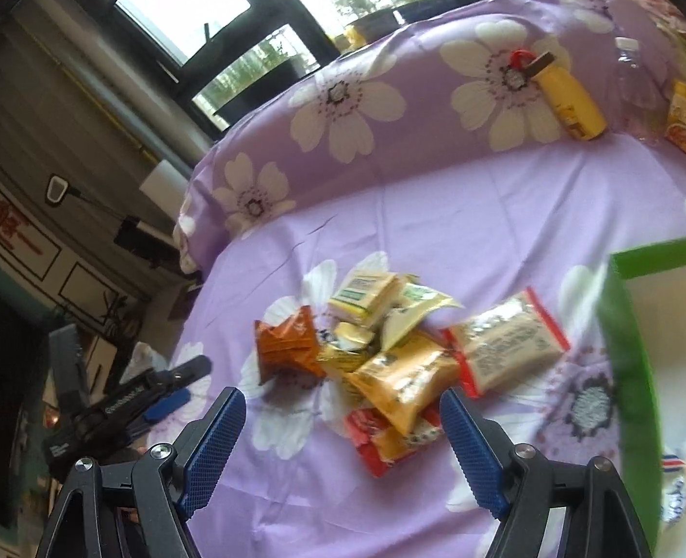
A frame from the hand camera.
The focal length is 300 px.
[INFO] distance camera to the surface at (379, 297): 10 inches.
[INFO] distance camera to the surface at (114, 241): 42 inches.
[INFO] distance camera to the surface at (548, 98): 12 inches.
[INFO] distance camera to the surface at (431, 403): 9 inches.
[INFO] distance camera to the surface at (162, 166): 38 inches.
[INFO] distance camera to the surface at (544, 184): 12 inches.
